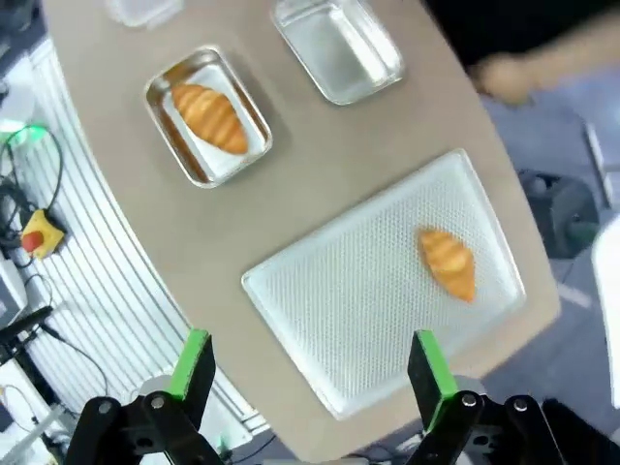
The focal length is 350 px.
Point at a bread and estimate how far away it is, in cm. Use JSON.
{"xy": [207, 111], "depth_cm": 44.5}
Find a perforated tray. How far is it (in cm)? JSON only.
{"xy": [343, 297], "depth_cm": 53.9}
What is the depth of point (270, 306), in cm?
53.3
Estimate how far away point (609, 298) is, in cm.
58.4
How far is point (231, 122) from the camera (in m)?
0.462
